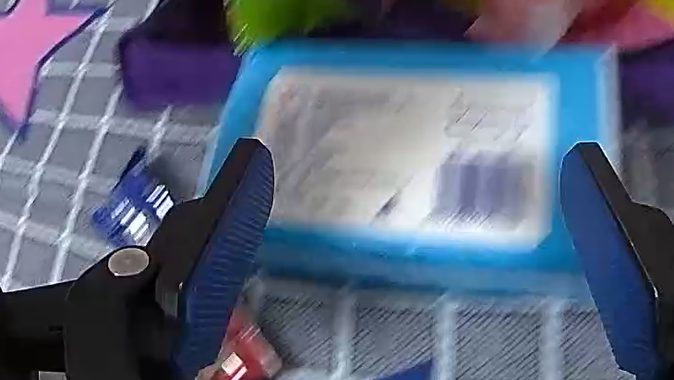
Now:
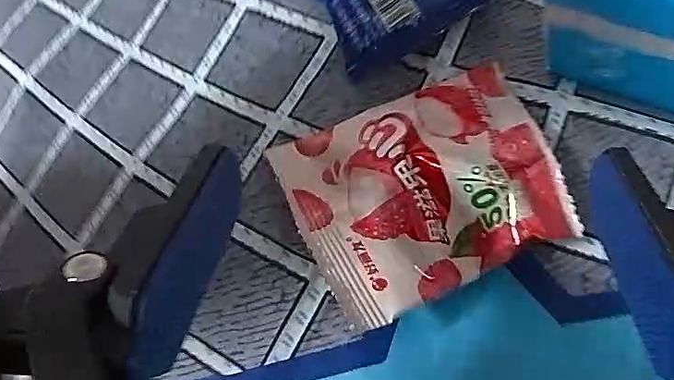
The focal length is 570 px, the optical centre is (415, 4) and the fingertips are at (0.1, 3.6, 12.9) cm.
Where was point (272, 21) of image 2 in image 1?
[81, 259]
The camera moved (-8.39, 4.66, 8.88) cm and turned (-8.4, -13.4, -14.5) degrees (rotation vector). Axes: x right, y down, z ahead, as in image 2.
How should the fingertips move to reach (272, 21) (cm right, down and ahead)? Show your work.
Same point in image 1: (81, 259)
Lens distortion: too large to triangulate
Depth ≈ 21.0 cm
Right of the camera = (x − centre x) × depth / focal length = (272 − 415) × 21.0 / 570 = -5.3 cm
Down from the camera = (y − centre y) × depth / focal length = (21 − 4) × 21.0 / 570 = 0.6 cm
Offset = (right, down, depth) − fingertips = (-5.3, 0.6, 21.0) − (0.1, 3.6, 12.9) = (-5.4, -3.0, 8.1) cm
Between the fingers? no
